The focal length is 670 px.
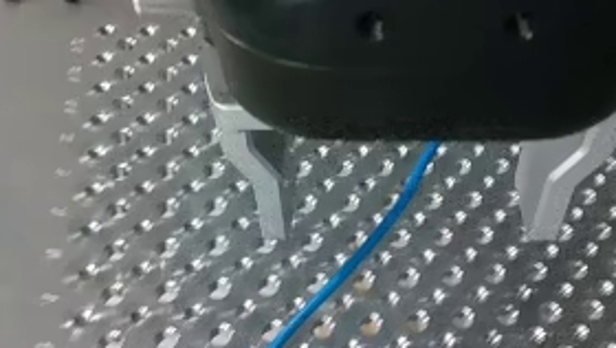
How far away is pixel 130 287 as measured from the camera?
0.270m

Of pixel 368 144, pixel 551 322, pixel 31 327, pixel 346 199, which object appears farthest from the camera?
pixel 368 144

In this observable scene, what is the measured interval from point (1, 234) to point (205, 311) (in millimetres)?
88

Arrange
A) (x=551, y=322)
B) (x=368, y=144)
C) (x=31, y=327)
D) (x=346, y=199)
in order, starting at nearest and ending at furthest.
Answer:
(x=31, y=327) → (x=551, y=322) → (x=346, y=199) → (x=368, y=144)

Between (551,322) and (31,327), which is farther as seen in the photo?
(551,322)

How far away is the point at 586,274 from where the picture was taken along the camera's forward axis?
0.295 metres

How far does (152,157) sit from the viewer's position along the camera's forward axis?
309mm

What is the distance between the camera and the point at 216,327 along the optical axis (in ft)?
0.865

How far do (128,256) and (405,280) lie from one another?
11.5 cm

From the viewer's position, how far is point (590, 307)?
28.5 cm

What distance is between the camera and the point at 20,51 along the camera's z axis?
0.337 metres

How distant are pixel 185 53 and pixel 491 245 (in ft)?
0.591

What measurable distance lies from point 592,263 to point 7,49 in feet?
0.971

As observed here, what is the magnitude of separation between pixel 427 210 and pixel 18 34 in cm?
21.8

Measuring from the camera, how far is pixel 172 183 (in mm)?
301

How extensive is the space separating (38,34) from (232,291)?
0.563 ft

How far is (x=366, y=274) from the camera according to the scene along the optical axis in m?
0.284

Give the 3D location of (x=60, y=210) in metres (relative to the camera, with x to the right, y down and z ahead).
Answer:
(-0.103, 0.015, 0.288)

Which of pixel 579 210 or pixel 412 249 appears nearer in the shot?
pixel 412 249

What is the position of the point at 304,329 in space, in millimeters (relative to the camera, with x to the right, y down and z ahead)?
(-1, 62, 266)

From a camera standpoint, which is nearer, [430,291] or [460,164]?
[430,291]

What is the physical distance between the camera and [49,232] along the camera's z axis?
0.922ft

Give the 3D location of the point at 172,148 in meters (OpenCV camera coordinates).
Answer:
(-0.062, -0.011, 0.312)
